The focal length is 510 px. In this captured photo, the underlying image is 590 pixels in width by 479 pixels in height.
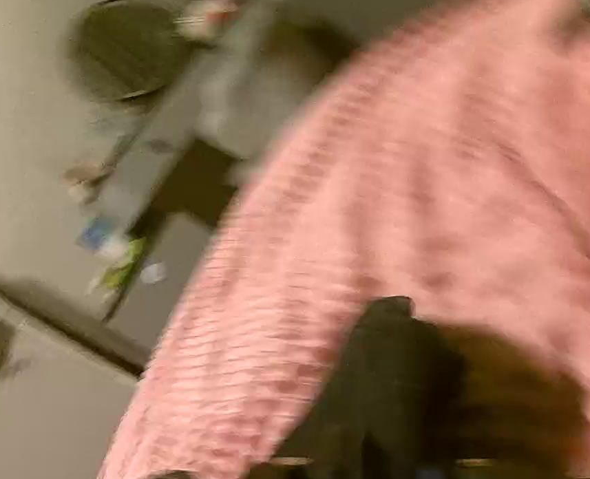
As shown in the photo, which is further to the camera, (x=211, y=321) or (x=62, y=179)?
(x=62, y=179)

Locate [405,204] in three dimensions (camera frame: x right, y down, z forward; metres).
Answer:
(0.069, -0.023, 0.317)

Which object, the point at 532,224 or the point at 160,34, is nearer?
the point at 532,224

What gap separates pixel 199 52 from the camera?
190.3cm

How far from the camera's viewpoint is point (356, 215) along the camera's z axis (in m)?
0.370

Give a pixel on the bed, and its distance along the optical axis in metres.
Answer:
[577, 197], 0.193 metres

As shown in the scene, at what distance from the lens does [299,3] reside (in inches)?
74.60

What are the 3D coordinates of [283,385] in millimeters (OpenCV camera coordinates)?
(-9, 98, 337)

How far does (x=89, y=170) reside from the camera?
2041 millimetres

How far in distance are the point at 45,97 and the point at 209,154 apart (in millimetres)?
883

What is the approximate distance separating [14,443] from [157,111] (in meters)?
1.541

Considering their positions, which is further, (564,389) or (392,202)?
(392,202)

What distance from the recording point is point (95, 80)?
2.104 m

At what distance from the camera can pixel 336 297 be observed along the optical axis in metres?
0.329

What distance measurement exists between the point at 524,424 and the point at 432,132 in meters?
0.243

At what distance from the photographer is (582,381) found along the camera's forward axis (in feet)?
0.458

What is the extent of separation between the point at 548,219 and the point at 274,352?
0.768 feet

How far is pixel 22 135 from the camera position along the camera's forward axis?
6.527ft
